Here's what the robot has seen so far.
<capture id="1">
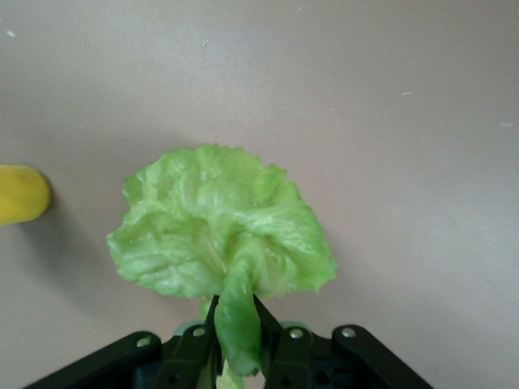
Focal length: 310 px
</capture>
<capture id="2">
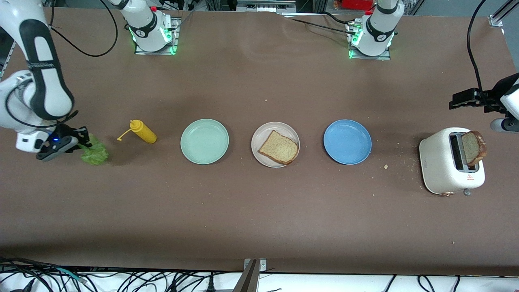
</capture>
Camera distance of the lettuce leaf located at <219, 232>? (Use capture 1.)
approx. 14.6 cm
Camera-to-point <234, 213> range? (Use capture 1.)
approx. 14.5 cm
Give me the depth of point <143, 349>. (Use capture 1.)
approx. 10.6 cm
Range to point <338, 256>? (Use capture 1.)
approx. 24.2 cm
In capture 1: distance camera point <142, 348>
approx. 10.6 cm
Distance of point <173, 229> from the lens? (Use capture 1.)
approx. 14.7 cm
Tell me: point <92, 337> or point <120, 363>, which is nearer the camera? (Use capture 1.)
point <120, 363>
